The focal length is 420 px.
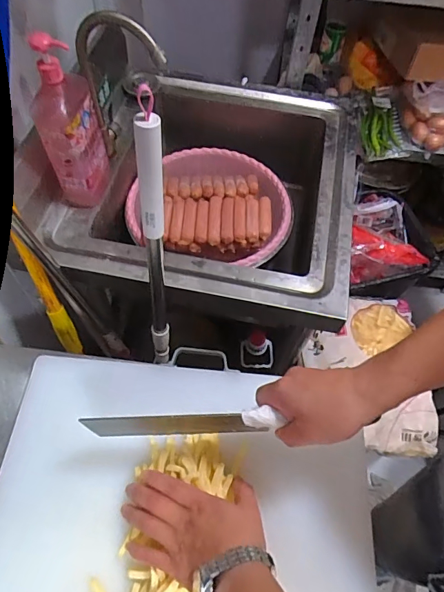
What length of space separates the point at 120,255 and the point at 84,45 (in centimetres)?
34.3

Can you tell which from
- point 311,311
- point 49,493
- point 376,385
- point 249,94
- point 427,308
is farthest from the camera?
point 427,308

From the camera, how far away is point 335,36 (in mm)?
1198

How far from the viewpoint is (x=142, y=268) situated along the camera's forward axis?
2.415 feet

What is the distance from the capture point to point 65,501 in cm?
56.3

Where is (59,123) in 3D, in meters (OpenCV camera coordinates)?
(-0.253, -0.269, 0.662)

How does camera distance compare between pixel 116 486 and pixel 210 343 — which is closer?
pixel 116 486

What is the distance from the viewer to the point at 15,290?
904 millimetres

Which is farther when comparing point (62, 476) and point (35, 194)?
point (35, 194)

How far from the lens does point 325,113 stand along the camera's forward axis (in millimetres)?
979

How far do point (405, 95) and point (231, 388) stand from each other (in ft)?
3.111

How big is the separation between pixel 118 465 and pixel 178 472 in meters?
0.096

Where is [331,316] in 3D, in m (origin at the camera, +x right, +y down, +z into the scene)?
(0.181, 0.034, 0.703)

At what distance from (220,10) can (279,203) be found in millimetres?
889

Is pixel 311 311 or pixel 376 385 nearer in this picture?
pixel 376 385

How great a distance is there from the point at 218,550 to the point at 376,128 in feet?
3.504

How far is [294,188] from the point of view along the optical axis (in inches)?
45.02

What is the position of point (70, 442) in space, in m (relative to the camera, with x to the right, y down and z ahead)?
(-0.203, 0.196, 0.569)

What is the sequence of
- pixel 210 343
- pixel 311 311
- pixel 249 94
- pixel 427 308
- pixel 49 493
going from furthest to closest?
pixel 427 308
pixel 210 343
pixel 249 94
pixel 311 311
pixel 49 493

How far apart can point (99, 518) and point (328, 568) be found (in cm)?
29.9

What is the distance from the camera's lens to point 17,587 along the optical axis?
20.93 inches

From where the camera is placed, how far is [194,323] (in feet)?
3.917

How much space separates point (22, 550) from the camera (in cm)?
54.3
